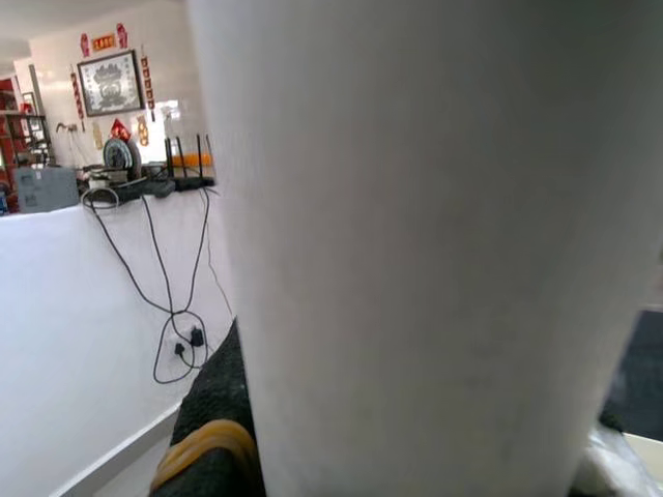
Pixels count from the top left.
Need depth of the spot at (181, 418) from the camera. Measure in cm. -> 7.3
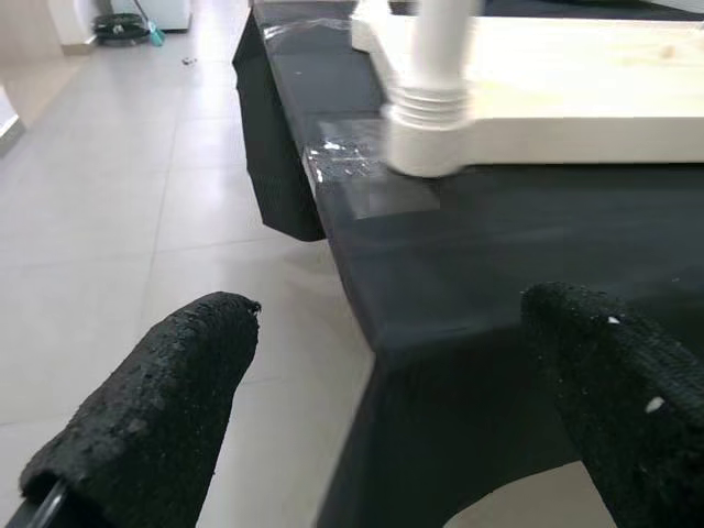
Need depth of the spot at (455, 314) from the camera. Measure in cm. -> 18.0
